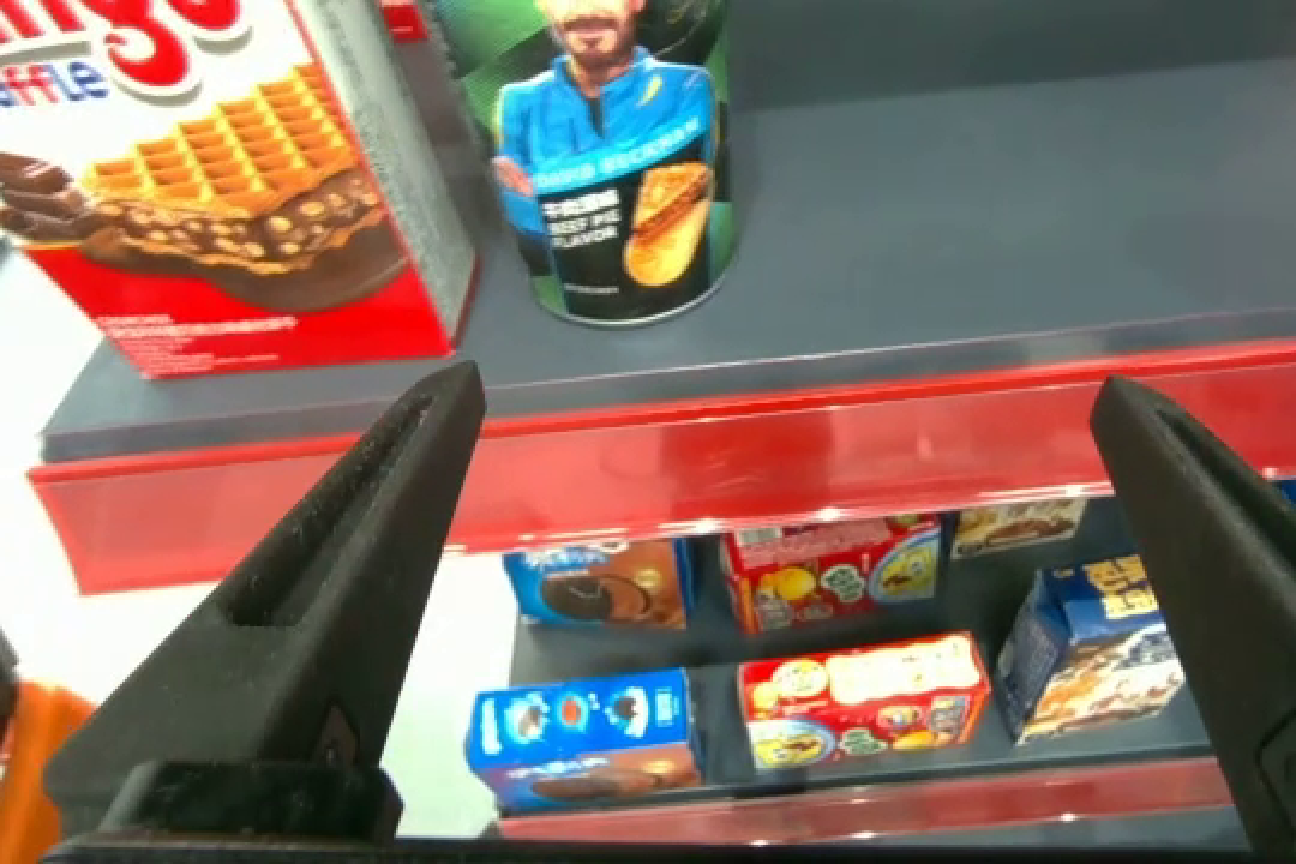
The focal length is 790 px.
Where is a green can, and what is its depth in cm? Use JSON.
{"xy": [594, 85], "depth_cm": 18.1}
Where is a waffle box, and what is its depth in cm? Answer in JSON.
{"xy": [200, 166], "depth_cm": 18.1}
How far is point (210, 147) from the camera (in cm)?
17.8
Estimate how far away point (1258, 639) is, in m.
0.086
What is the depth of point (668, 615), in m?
0.590
